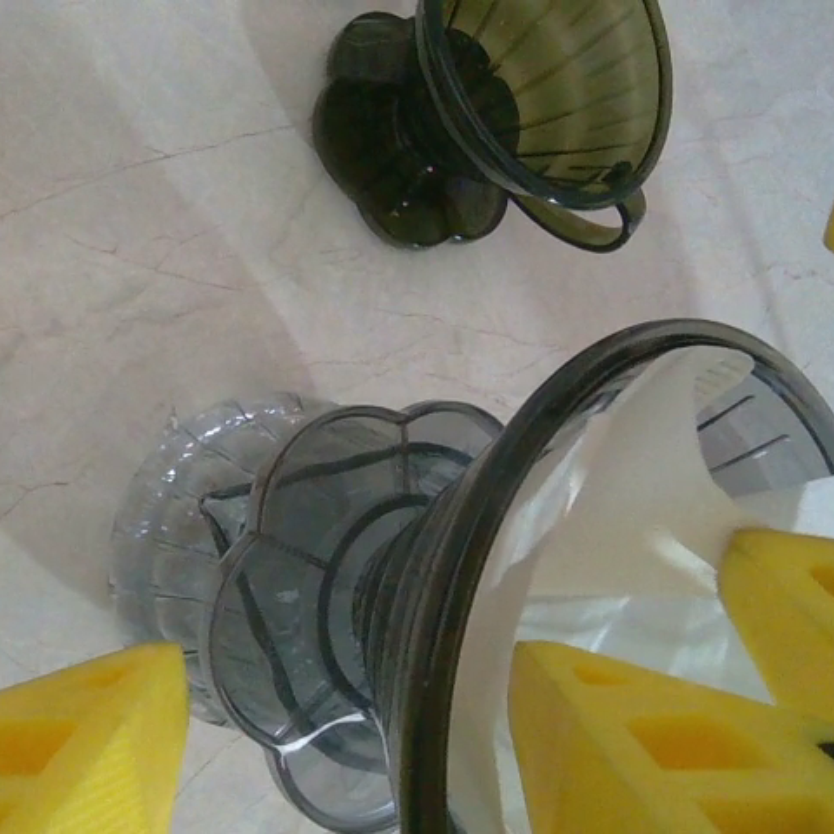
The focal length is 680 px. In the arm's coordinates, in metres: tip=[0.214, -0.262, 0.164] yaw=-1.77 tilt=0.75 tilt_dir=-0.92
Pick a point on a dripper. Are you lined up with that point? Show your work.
Dripper: at (318, 591)
Spot straight below the gripper: (348, 677)
Offset right in the picture ≈ 0.020 m, ignoring height (the point only appears left of the landing spot because of the viewpoint)
Offset up in the picture ≈ 0.003 m
Picture right, in the arm's axes = (cos(yaw), sin(yaw)) = (cos(-1.77), sin(-1.77)) = (-0.198, -0.980)
Picture up, in the arm's axes = (-sin(yaw), cos(yaw)) = (0.980, -0.198)
Move = offset right × picture right + offset up × picture up = 0.020 × (-0.198, -0.980) + 0.003 × (0.980, -0.198) = (-0.001, -0.020) m
Goal = tip + move = (0.214, -0.262) + (-0.001, -0.020) = (0.213, -0.282) m
Length of the move = √((-0.001)² + (-0.020)²) = 0.02002 m
Lined up (within 0.02 m)? 0.02002 ≥ 0.02, so no
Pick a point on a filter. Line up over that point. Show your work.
Filter: at (635, 497)
Spot straight below the gripper: (348, 677)
Offset right in the picture ≈ 0.025 m
Offset up in the picture ≈ 0.024 m
Picture right, in the arm's axes = (cos(yaw), sin(yaw)) = (cos(-1.77), sin(-1.77)) = (-0.198, -0.980)
Picture up, in the arm's axes = (-sin(yaw), cos(yaw)) = (0.980, -0.198)
Move = offset right × picture right + offset up × picture up = 0.025 × (-0.198, -0.980) + 0.024 × (0.980, -0.198) = (0.019, -0.029) m
Goal = tip + move = (0.214, -0.262) + (0.019, -0.029) = (0.233, -0.291) m
Length of the move = √(0.019² + (-0.029)²) = 0.035 m
Lined up before moving (within 0.02 m)? 0.035 ≥ 0.02, so no
